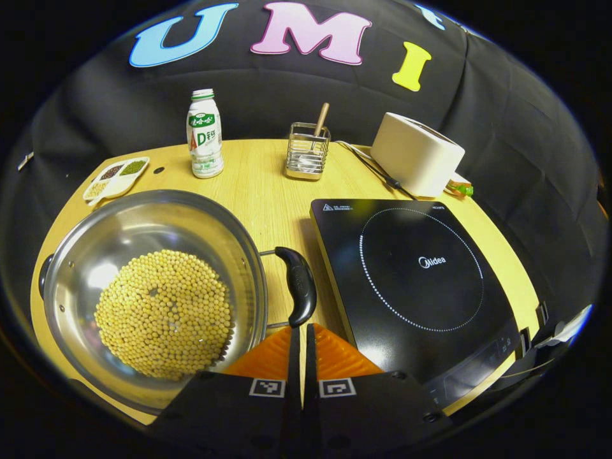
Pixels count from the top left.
When the point at <205, 252> and the point at <430, 342> are compared by camera distance, the farther is the point at <205, 252>.
When the point at <436, 242> and the point at <184, 356> are compared by camera distance, the farther is the point at <436, 242>.
When the point at <375, 195> and the point at <409, 285> are compared by camera distance, the farther is the point at <375, 195>.
The distance from the camera to the point at <144, 238> is 210 millimetres.
The straight-line distance between the point at <184, 356> and the point at <205, 252> is 141 millimetres.
